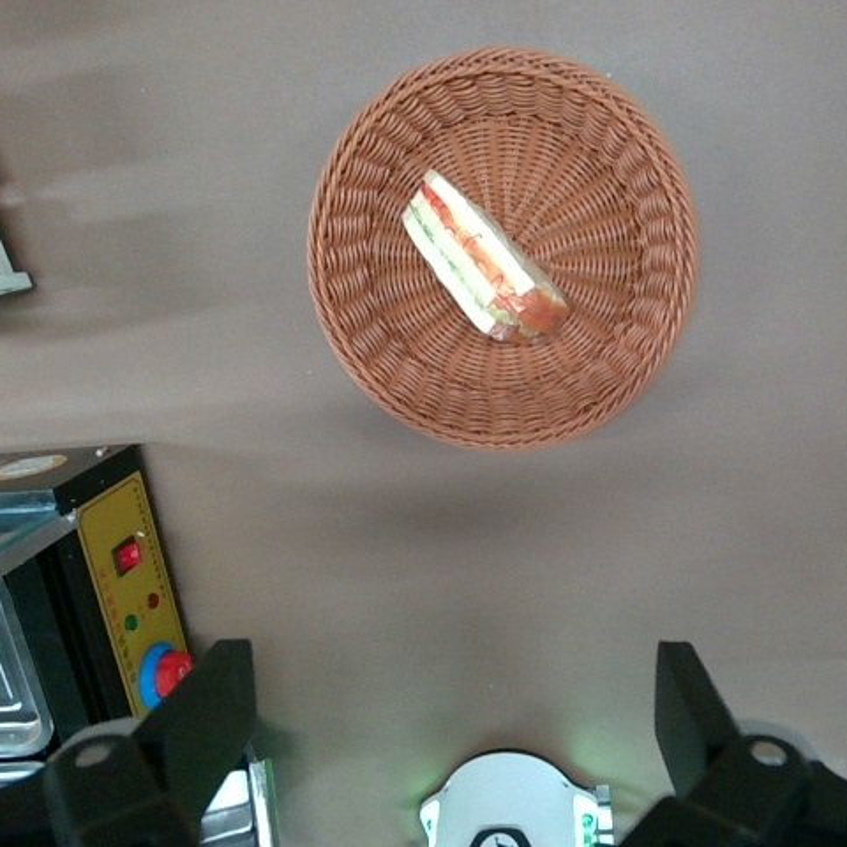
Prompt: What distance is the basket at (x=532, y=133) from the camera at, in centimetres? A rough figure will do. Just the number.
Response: 53

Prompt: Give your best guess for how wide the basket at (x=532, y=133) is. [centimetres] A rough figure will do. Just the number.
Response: 29

